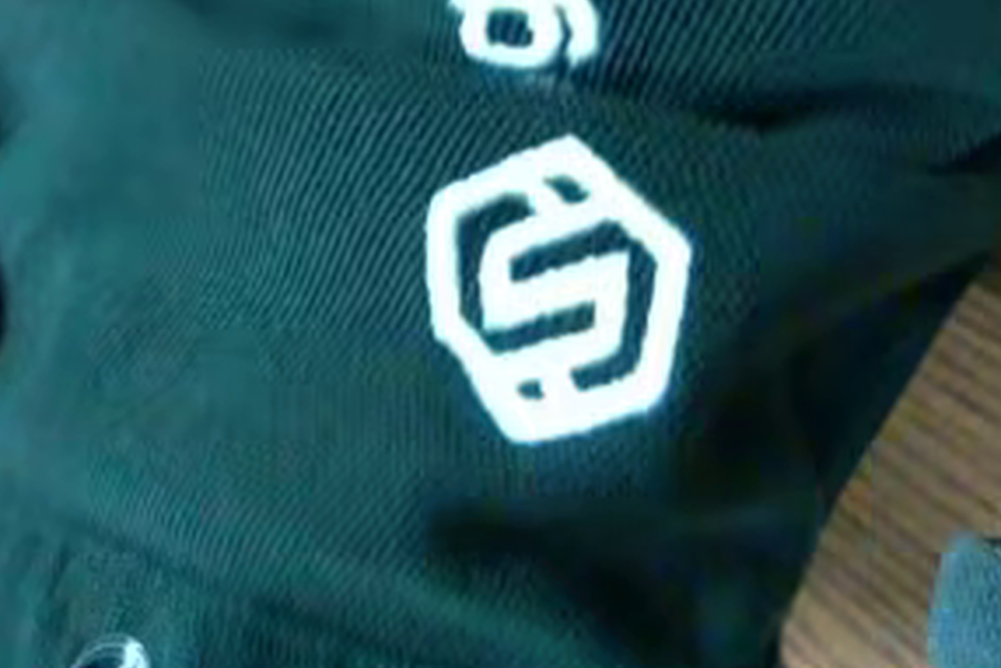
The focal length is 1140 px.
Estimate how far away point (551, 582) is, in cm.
9.7
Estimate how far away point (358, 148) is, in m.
0.096
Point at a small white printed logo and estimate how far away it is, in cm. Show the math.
Location: (537, 278)
Opposite edges: (517, 154), (607, 422)
Size in the image = √((607 - 517)² + (422 - 154)²) = 283 px
Actual size ≈ 2.2 cm
Depth = focal length · actual size / size in the image = 1140 · 2.2 / 283 = 8.9 cm
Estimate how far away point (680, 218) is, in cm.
8.7
